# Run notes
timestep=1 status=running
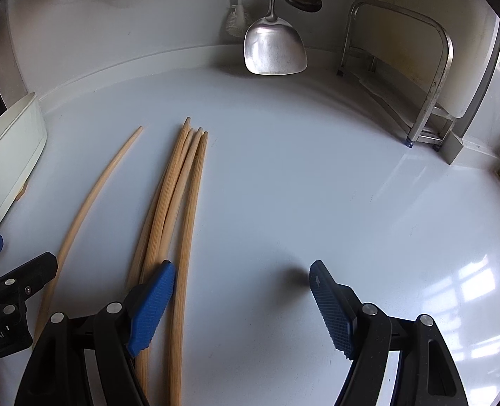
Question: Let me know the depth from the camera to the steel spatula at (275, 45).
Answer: around 245 mm

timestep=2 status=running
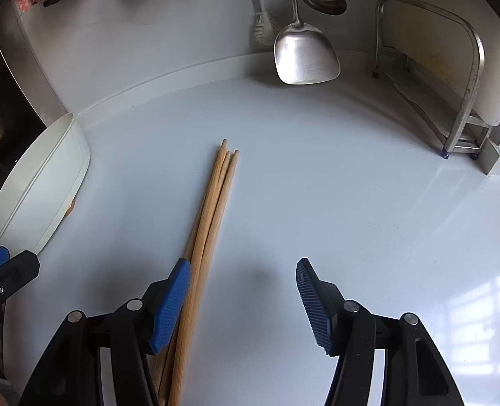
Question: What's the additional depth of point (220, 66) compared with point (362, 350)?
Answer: around 273 mm

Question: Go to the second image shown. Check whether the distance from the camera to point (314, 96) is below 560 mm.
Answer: yes

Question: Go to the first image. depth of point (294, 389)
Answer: around 81 mm

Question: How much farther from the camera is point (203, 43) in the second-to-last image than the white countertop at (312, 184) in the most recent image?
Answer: 116 mm

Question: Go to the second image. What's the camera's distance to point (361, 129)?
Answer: around 211 mm

